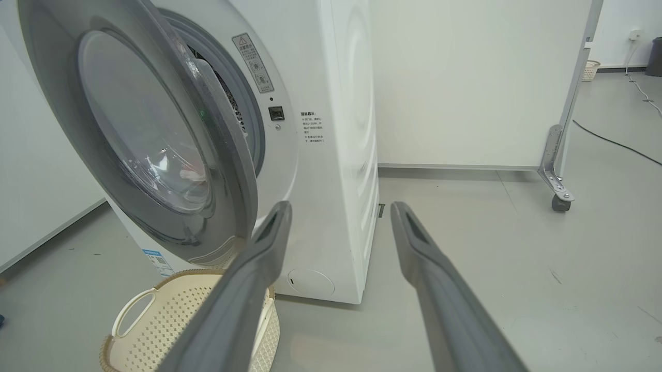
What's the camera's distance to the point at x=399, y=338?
51 centimeters
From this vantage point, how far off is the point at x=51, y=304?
73 centimeters
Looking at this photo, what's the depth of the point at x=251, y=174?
29 centimeters
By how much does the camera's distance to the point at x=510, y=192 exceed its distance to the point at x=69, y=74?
48 centimeters
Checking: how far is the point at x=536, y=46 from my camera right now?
71 centimeters
